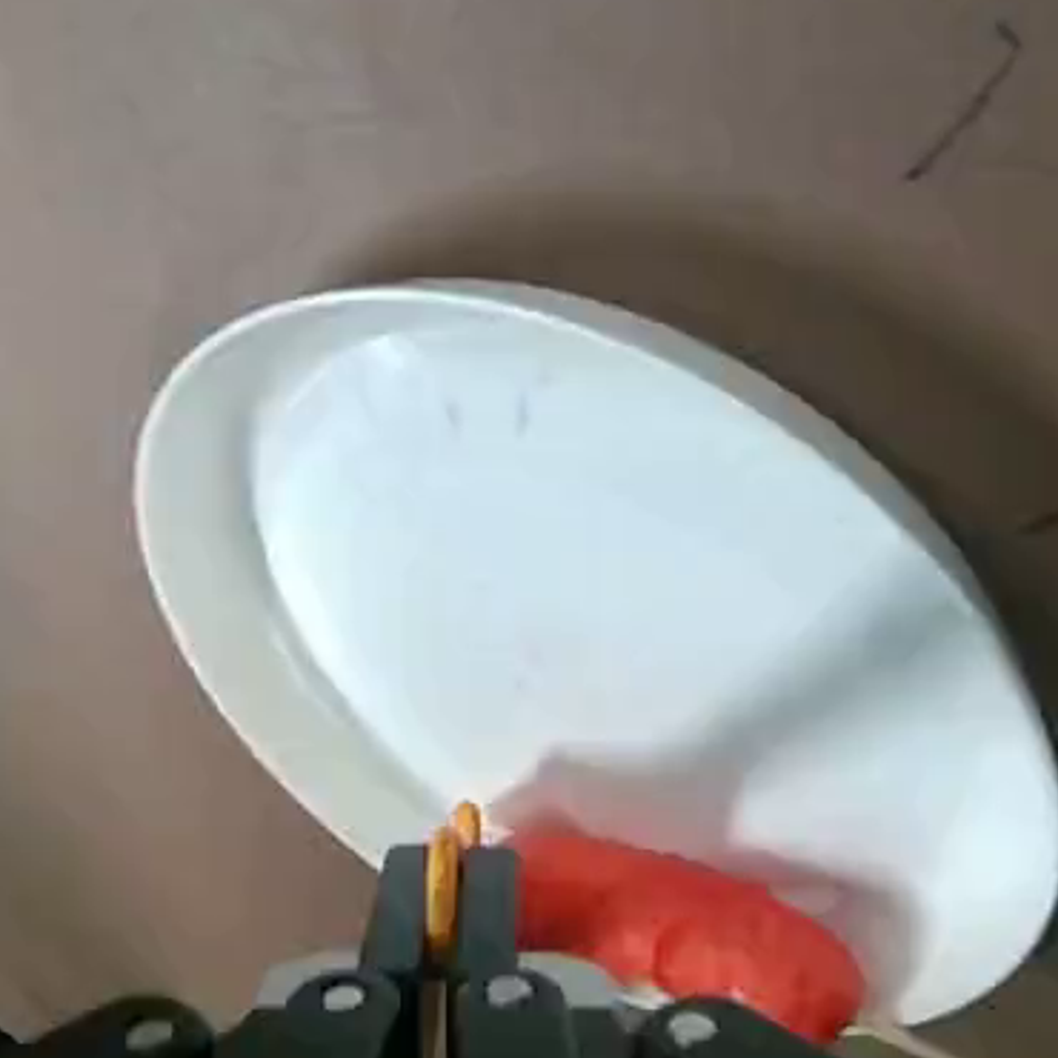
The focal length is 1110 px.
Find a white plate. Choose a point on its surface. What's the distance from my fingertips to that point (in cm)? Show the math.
Where the fingertips would meet: at (457, 898), depth ≈ 15.6 cm
White plate: at (493, 541), depth ≈ 20.7 cm
Ahead = object depth − fingertip depth = 20.7 − 15.6 = 5.1 cm
Right of the fingertips ≈ 0.4 cm
Down from the fingertips ≈ -4.9 cm
Straight-line distance = √(ahead² + right² + down²) = √(5.1² + 0.4² + (-4.9)²) = 7.1 cm
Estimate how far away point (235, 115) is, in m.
0.18
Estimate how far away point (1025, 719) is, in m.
0.16
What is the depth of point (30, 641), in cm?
35.1
